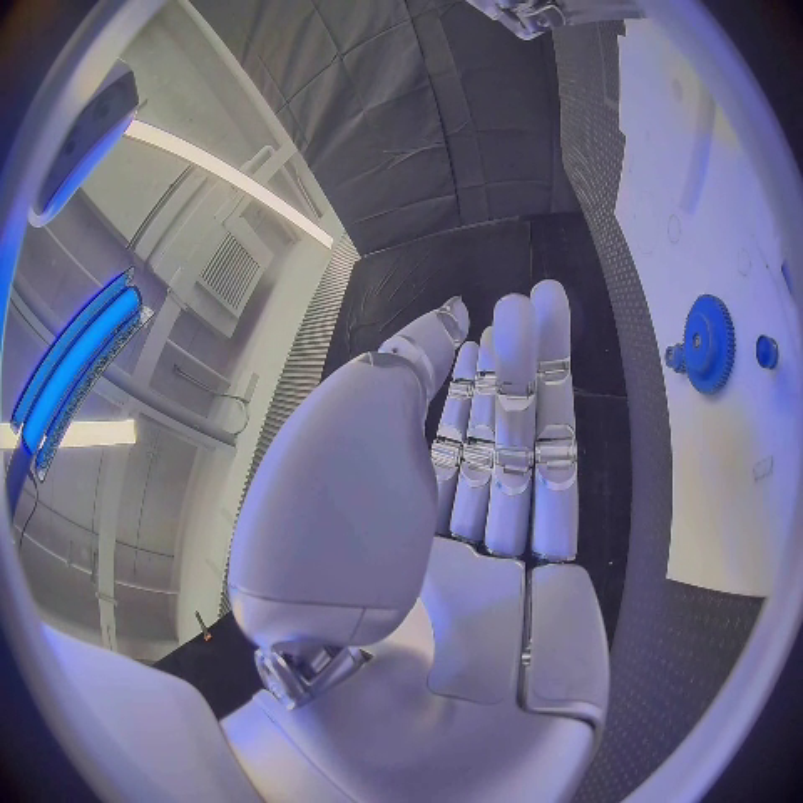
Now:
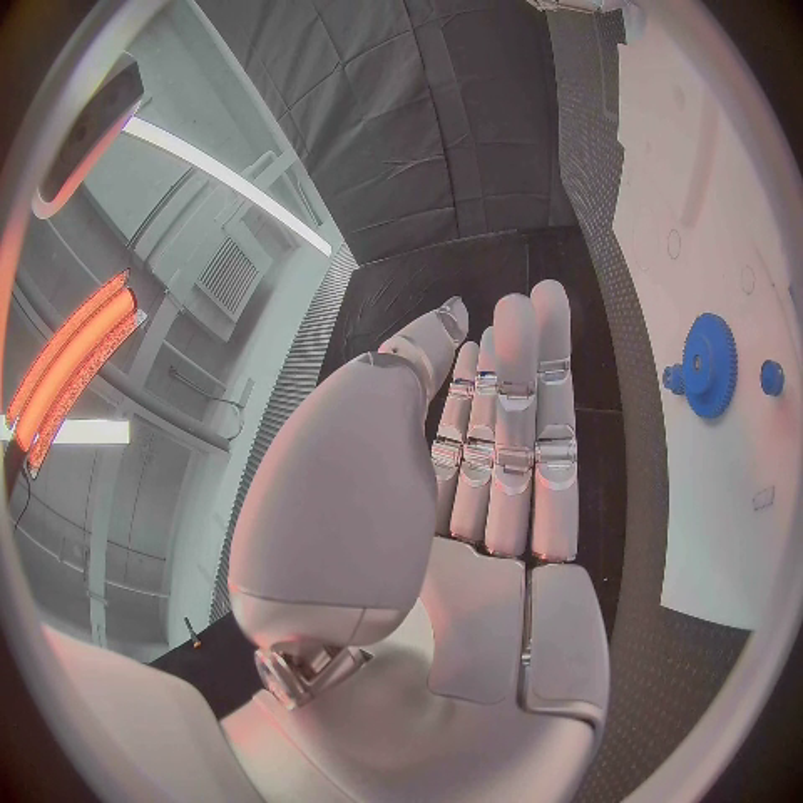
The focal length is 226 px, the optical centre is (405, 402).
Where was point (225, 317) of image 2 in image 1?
[227, 313]
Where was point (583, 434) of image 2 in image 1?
[587, 421]
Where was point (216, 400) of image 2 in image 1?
[221, 396]
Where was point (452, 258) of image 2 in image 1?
[454, 246]
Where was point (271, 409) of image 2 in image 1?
[277, 402]
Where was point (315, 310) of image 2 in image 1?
[318, 302]
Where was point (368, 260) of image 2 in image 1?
[370, 250]
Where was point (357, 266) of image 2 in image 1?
[359, 257]
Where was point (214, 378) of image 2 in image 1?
[219, 375]
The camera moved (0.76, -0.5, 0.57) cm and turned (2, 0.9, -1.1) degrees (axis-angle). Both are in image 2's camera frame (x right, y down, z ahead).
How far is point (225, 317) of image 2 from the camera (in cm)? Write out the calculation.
In image 1: (227, 313)
Lens distortion: too large to triangulate
Depth ≈ 152.7 cm
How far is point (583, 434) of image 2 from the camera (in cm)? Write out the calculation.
In image 1: (587, 421)
Lens distortion: too large to triangulate
Depth ≈ 59.0 cm
